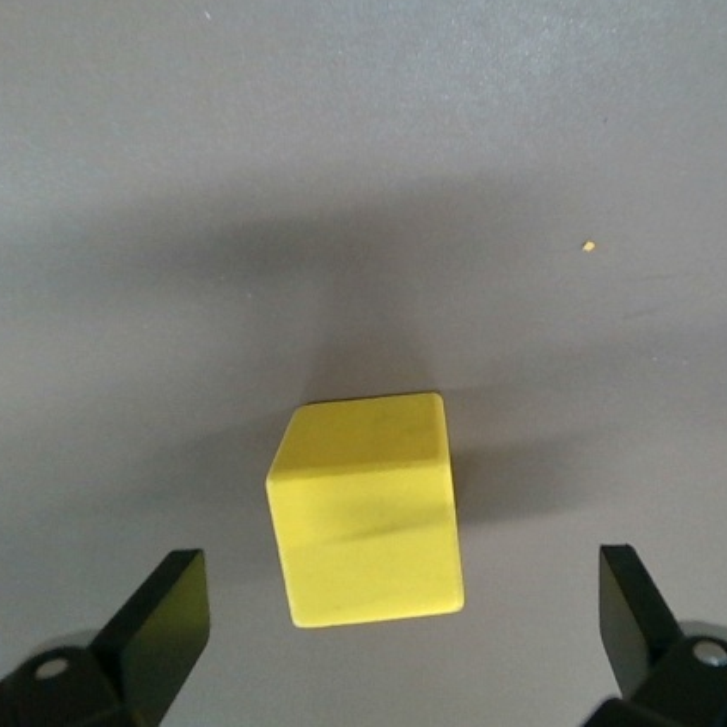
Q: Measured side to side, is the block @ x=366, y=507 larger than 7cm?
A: No
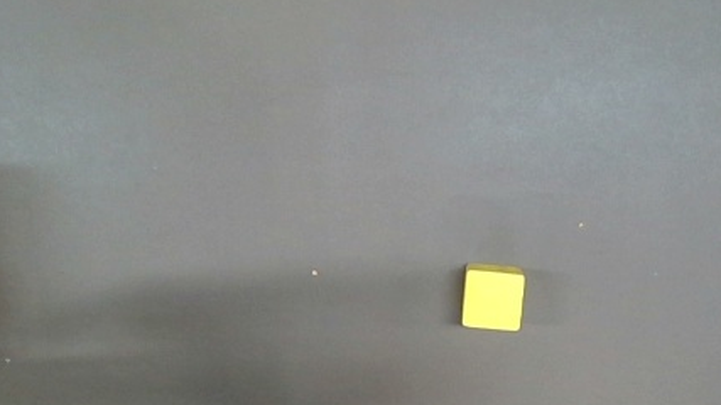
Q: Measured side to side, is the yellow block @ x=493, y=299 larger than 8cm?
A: No
